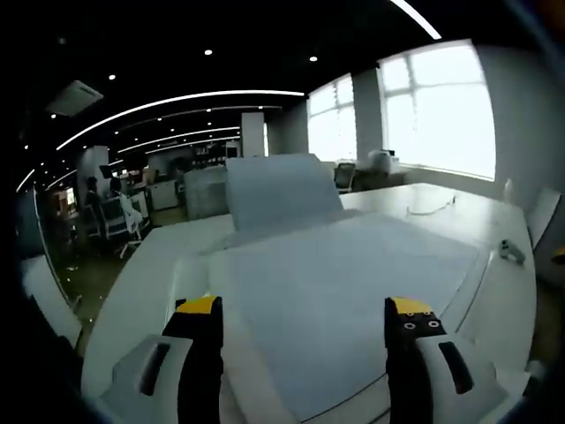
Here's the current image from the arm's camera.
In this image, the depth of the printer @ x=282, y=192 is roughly 349 millimeters.
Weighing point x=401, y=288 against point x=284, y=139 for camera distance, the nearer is point x=401, y=288.
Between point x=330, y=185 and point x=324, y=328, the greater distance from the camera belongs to point x=330, y=185.
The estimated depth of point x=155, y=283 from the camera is 366 millimeters.
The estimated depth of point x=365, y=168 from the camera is 2495 millimeters.
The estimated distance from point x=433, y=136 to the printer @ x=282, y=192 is 2468 millimeters.
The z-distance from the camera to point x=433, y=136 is 1773 millimeters.
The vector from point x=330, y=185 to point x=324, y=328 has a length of 319 millimeters.
